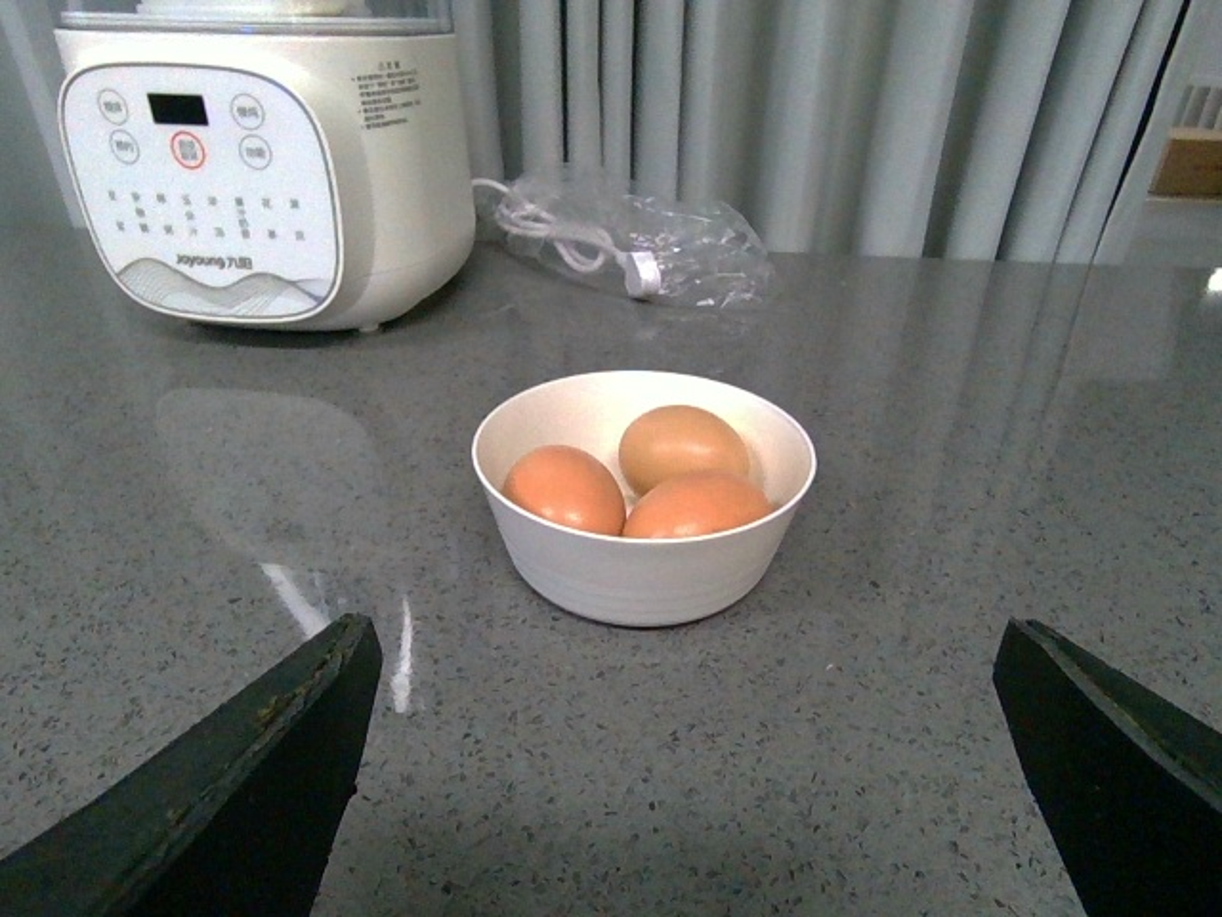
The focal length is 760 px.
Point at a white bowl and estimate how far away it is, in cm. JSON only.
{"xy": [613, 581], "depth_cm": 23.5}
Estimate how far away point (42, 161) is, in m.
0.70
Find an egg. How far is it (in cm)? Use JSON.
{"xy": [562, 486], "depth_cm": 25.6}
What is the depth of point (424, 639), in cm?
25.1
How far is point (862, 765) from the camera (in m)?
0.21
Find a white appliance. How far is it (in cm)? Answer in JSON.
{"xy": [270, 151], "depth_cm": 38.9}
